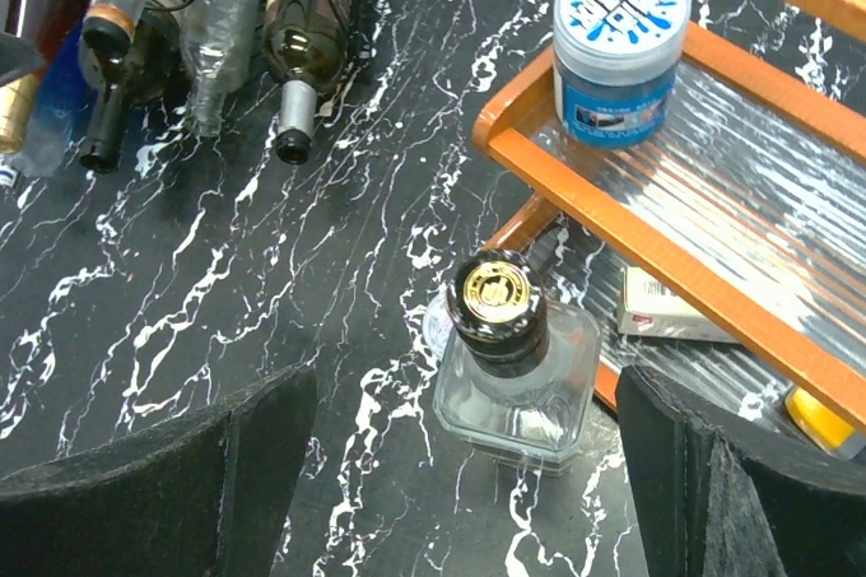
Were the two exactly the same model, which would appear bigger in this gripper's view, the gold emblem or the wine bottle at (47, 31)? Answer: the gold emblem
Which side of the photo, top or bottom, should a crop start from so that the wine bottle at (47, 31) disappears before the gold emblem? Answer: top
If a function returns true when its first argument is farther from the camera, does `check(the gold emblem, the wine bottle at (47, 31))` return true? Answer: no
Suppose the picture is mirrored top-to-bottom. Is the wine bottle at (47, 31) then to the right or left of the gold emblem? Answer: left
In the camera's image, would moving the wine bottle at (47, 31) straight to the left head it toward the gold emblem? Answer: no
